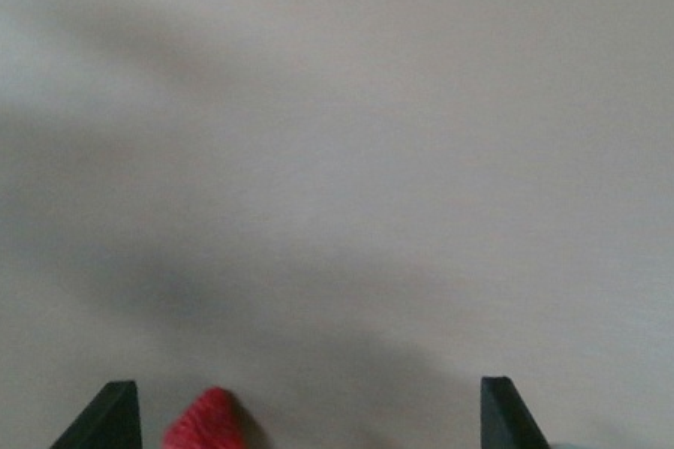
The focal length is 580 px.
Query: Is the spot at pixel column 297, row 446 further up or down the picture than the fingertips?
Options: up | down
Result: down
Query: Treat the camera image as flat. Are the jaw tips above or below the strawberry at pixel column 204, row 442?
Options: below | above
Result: above
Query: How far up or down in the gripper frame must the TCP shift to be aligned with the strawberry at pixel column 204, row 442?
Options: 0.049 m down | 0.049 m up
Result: 0.049 m down
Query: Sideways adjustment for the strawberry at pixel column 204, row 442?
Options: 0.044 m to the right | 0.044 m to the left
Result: 0.044 m to the left
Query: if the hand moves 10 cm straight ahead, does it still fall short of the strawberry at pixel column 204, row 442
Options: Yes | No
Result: No
